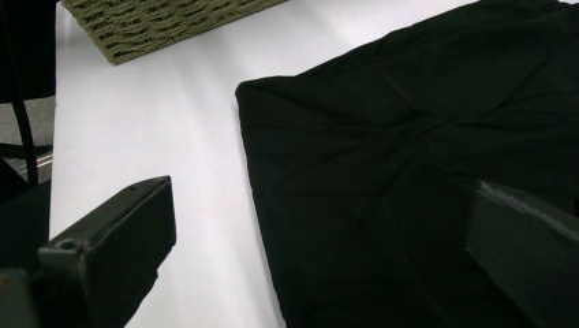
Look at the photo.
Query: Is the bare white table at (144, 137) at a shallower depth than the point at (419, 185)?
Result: No
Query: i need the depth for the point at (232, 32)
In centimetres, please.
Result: About 28.6 centimetres
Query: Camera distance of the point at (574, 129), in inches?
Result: About 6.3 inches
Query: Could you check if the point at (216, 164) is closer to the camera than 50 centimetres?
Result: Yes
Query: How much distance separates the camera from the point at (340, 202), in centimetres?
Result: About 15.7 centimetres
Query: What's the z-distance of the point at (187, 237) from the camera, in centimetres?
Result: About 16.8 centimetres
